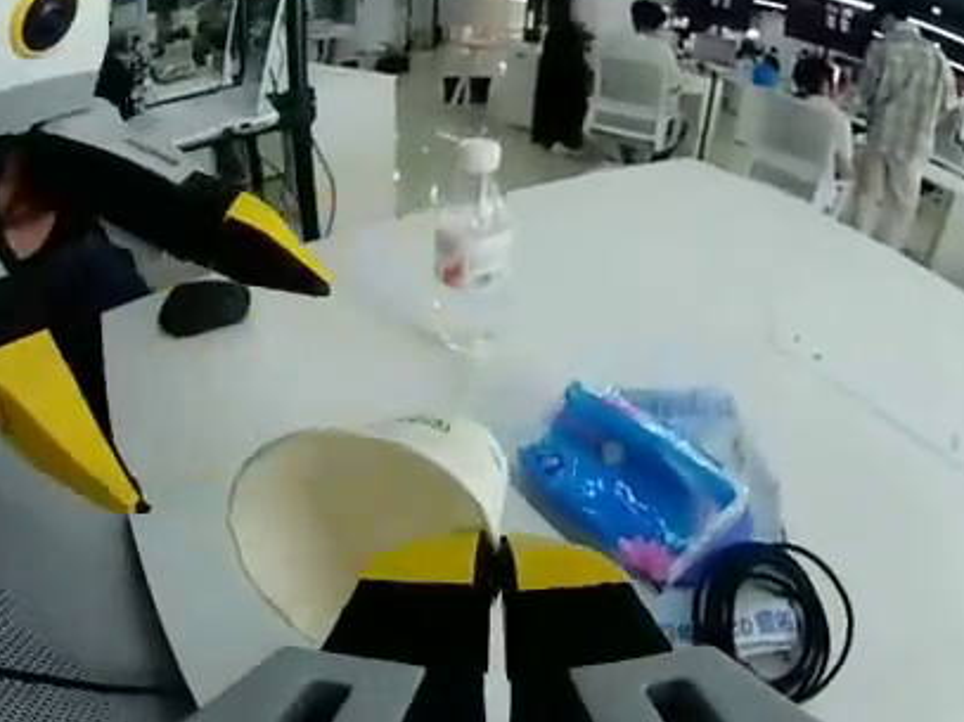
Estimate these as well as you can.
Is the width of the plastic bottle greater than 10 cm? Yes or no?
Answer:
No
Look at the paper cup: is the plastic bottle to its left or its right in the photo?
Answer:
Right
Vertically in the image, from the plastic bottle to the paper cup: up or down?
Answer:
Down
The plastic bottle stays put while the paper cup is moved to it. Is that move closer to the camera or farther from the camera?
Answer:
Farther
